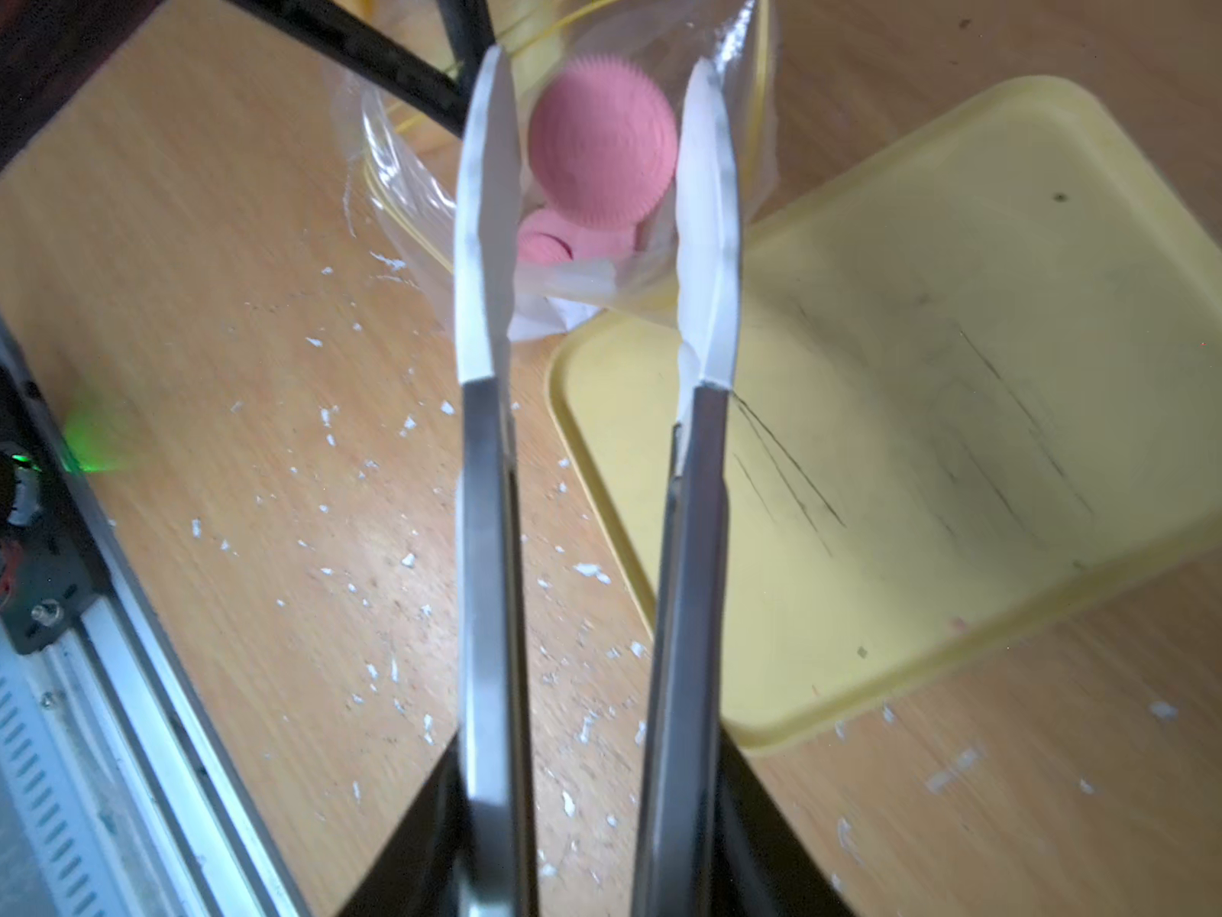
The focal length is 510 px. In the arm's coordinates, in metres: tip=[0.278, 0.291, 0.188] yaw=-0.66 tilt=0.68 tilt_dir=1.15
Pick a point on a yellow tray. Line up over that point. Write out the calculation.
Yellow tray: pixel (1025, 333)
Going straight down, the gripper lands at: (579, 746)
Offset right in the picture ~ 0.188 m
Offset up in the picture ~ 0.136 m
Picture right, in the arm's axes = (cos(yaw), sin(yaw)) = (cos(-0.66), sin(-0.66)) = (0.790, -0.613)
Picture up, in the arm's axes = (-sin(yaw), cos(yaw)) = (0.613, 0.790)
Move = offset right * picture right + offset up * picture up = 0.188 * (0.790, -0.613) + 0.136 * (0.613, 0.790) = (0.232, -0.008) m
Target = tip + move = (0.278, 0.291) + (0.232, -0.008) = (0.510, 0.283) m
Length of the move = sqrt(0.232**2 + (-0.008)**2) = 0.232 m
Lined up before moving (within 0.02 m)? 0.232 >= 0.02, so no
